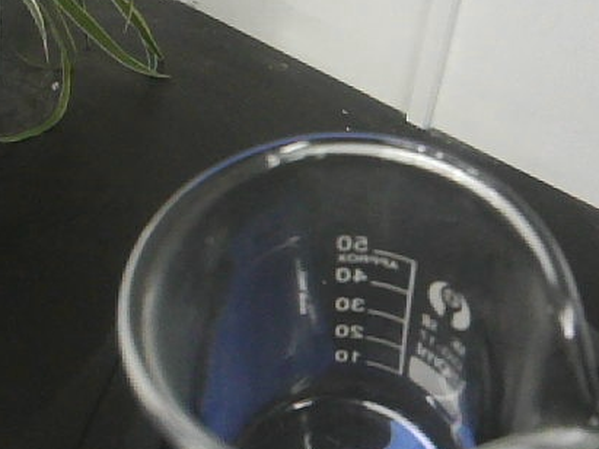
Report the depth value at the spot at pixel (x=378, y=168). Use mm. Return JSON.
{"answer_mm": 115}
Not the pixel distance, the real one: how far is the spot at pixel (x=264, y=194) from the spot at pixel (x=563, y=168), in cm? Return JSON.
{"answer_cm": 65.5}
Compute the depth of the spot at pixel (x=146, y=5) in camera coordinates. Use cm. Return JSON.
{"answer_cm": 100.8}
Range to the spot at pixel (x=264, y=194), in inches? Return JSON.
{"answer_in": 4.5}
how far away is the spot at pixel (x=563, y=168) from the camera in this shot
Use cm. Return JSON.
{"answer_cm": 71.0}
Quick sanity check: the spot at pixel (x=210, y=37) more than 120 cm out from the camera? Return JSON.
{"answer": false}
